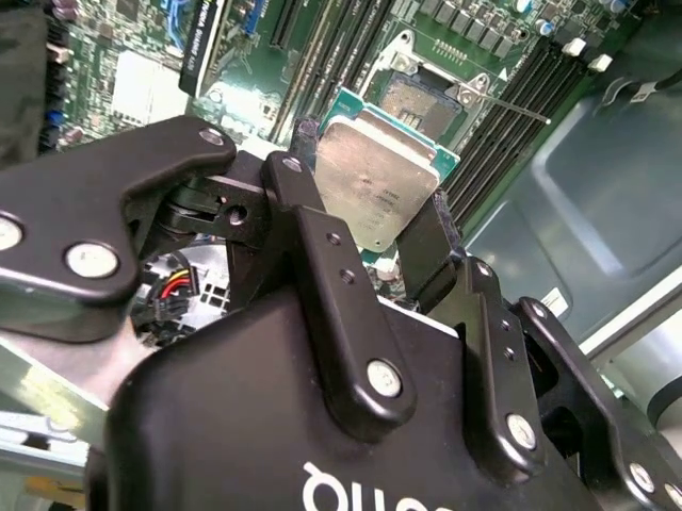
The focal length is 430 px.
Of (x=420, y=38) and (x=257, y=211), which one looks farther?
(x=420, y=38)

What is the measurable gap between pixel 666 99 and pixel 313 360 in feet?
0.800

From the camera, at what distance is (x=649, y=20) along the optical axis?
238 mm

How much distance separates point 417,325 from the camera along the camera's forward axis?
0.095m

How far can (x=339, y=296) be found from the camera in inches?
2.98

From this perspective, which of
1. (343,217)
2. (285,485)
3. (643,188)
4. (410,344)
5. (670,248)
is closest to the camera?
(285,485)

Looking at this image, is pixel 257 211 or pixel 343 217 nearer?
pixel 257 211

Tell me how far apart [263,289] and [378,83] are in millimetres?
209

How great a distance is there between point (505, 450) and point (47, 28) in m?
0.316

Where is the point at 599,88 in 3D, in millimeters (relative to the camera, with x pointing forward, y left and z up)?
(259, -162, 103)

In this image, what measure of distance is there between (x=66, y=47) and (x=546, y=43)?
291 millimetres

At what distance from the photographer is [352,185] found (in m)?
0.144

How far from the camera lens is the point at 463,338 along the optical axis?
102mm

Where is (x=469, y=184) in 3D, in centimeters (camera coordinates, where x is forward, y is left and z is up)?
(30.9, -9.6, 5.1)

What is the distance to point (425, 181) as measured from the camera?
0.471ft

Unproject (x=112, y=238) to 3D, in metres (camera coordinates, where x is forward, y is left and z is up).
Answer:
(0.066, 0.036, 0.002)

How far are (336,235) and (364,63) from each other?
0.665 ft

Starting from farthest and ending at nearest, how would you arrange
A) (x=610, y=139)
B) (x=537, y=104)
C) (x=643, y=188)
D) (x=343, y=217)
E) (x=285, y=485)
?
(x=537, y=104) > (x=610, y=139) > (x=643, y=188) > (x=343, y=217) > (x=285, y=485)

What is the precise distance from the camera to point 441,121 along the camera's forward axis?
0.915 ft

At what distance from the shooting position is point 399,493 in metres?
0.061

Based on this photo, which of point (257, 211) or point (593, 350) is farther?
point (593, 350)

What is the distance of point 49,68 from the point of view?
0.855 ft

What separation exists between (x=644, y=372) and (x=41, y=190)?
1.418ft
